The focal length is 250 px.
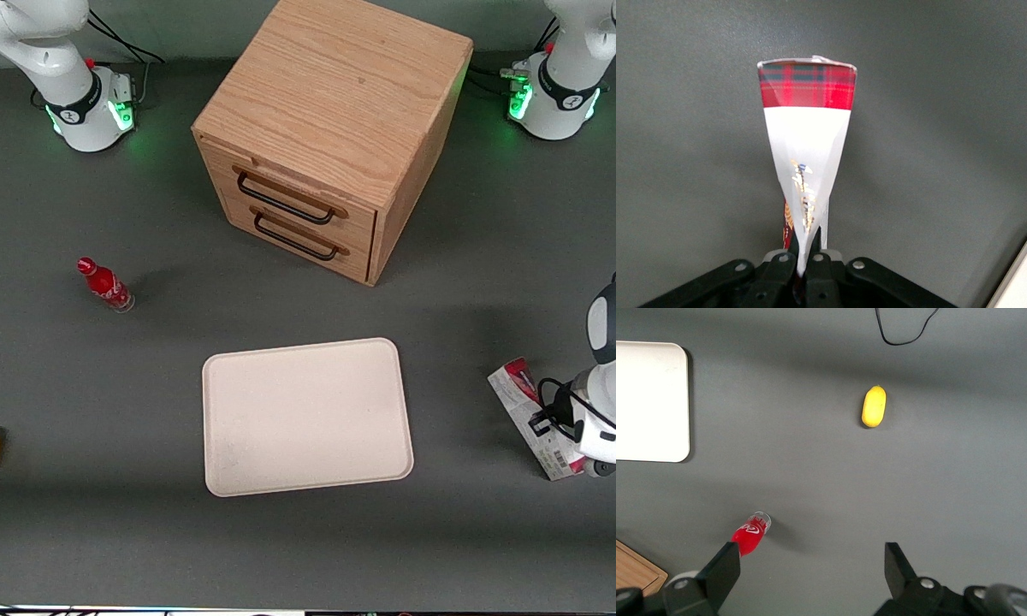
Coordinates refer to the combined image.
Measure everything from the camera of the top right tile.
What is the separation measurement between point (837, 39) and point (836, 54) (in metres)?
0.011

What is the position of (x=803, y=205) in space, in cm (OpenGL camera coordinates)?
(-0.9, -2.2, -11.4)

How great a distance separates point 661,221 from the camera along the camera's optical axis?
21.4 cm

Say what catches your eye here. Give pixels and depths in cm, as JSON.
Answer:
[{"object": "box", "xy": [806, 128], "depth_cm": 10.9}]

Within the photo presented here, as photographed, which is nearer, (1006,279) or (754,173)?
(754,173)

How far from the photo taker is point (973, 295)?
263mm

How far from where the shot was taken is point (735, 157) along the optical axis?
20.9cm

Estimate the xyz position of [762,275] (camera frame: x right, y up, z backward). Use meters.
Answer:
(-0.025, -0.048, -0.102)

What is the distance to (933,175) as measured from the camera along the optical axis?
230mm

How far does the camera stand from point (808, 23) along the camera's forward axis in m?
0.194

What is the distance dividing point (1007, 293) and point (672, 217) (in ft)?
1.114

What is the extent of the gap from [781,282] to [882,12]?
20.3 cm

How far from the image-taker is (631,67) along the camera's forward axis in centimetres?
18.8

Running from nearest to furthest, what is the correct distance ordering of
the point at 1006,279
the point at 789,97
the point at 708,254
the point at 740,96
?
the point at 789,97 → the point at 740,96 → the point at 708,254 → the point at 1006,279

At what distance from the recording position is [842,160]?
218 millimetres

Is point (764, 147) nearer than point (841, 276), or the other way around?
point (841, 276)

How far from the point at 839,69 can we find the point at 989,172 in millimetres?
206

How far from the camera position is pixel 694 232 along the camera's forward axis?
0.219m
